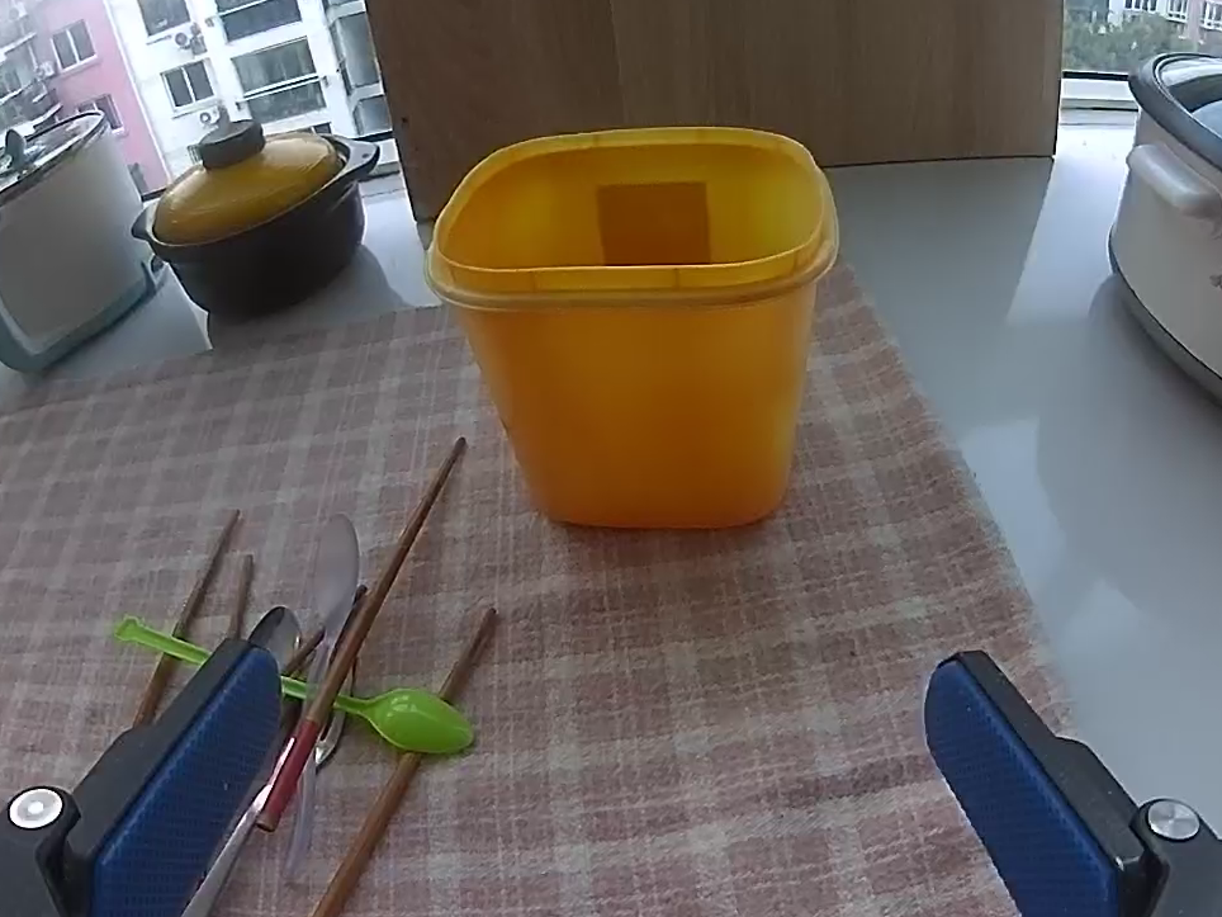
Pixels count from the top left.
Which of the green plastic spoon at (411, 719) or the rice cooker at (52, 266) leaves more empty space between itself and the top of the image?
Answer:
The green plastic spoon.
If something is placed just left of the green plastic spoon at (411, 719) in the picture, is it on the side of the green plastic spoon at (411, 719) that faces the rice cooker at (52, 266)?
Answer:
Yes.
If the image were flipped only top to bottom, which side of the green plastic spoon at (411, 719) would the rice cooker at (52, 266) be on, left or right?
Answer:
Left.
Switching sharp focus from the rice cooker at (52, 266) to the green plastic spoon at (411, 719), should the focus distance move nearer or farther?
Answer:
Nearer.
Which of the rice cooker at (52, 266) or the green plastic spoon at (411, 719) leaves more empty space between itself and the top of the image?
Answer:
The green plastic spoon.
